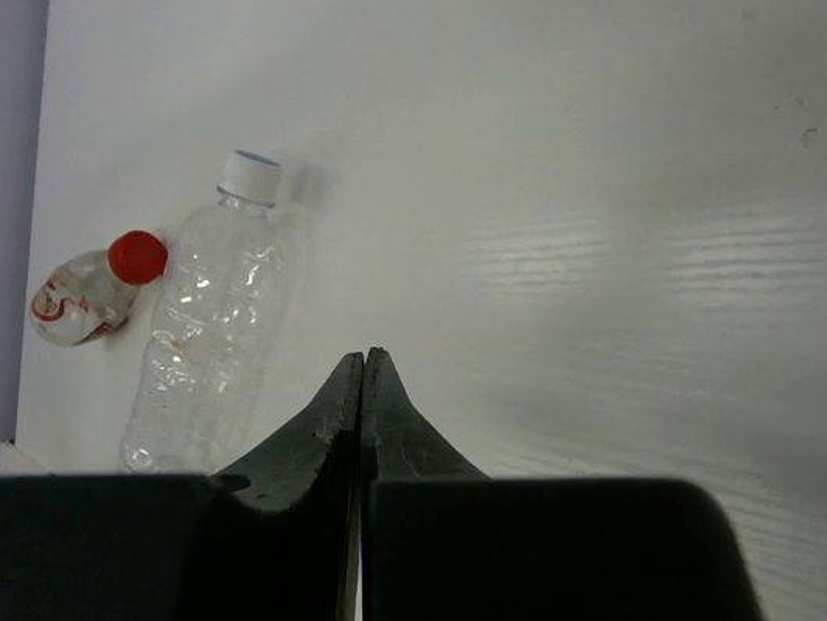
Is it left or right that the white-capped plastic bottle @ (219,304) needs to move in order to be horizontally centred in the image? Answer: right
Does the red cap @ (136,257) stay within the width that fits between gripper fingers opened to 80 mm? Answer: yes
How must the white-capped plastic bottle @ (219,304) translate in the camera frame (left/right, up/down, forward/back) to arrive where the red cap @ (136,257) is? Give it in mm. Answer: 85 mm left, 31 mm up, 83 mm forward
